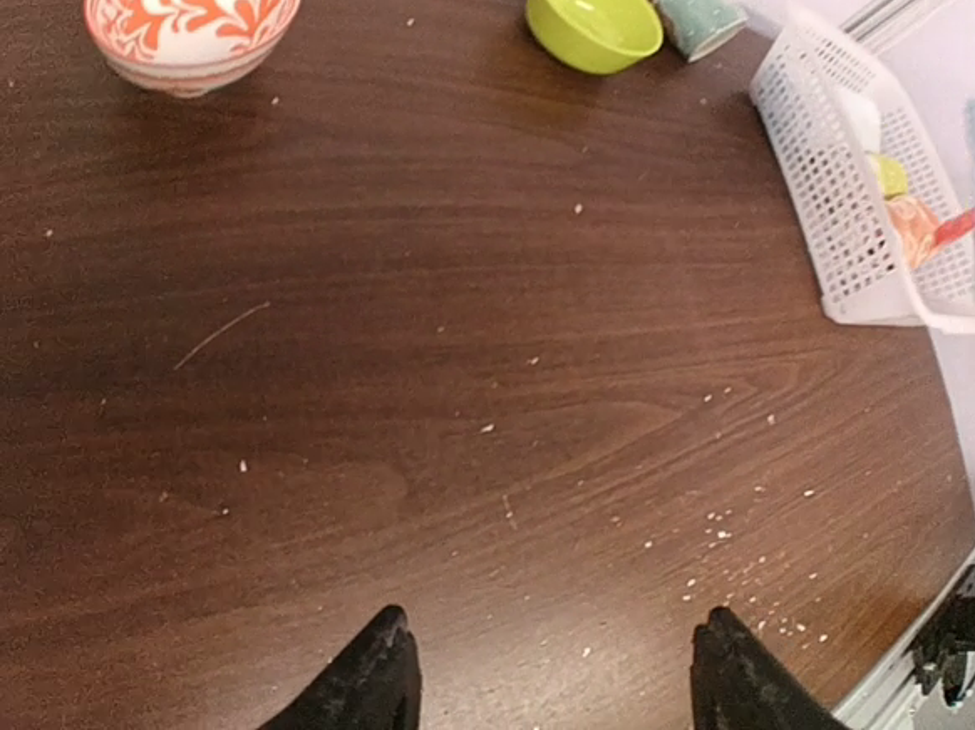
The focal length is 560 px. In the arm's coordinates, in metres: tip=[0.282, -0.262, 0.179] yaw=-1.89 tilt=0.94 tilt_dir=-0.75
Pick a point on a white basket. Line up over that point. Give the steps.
White basket: at (868, 285)
Going straight down, the gripper lands at: (371, 588)
Error right in the image ≈ 0.355 m
Error up in the image ≈ 0.222 m
Image right, in the arm's axes = (cos(yaw), sin(yaw)) = (cos(-1.89), sin(-1.89)) = (-0.314, -0.949)
Image up, in the arm's axes = (-sin(yaw), cos(yaw)) = (0.949, -0.314)
Move = error right · image right + error up · image up = 0.355 · (-0.314, -0.949) + 0.222 · (0.949, -0.314) = (0.099, -0.407) m
New position = tip + move = (0.282, -0.262) + (0.099, -0.407) = (0.381, -0.669) m
Length of the move = √(0.099² + (-0.407)²) = 0.419 m
Lined up before the move (within 0.02 m)? 0.419 ≥ 0.02, so no
